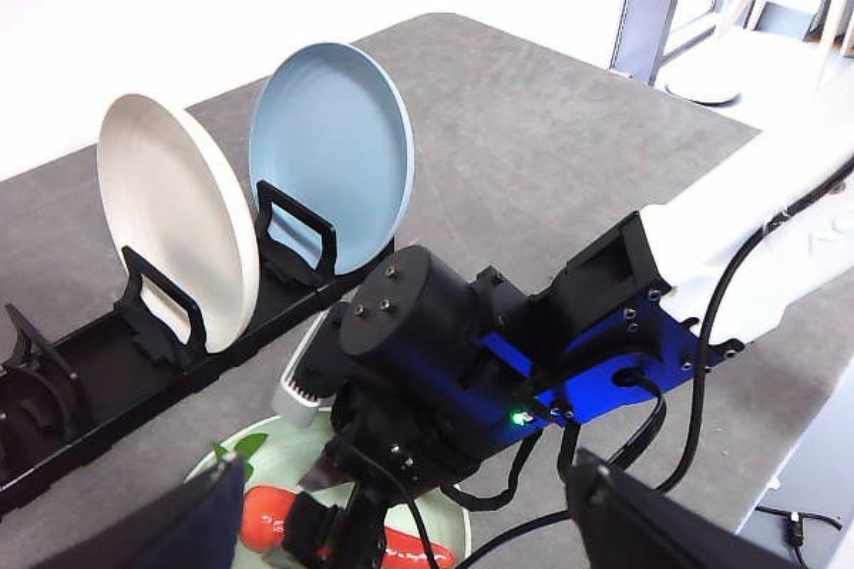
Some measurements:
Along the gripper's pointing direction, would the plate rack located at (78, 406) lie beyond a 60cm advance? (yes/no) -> no
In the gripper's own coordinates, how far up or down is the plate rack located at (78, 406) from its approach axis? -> Go 14.0cm down.
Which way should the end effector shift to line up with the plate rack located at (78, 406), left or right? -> I'd say left.
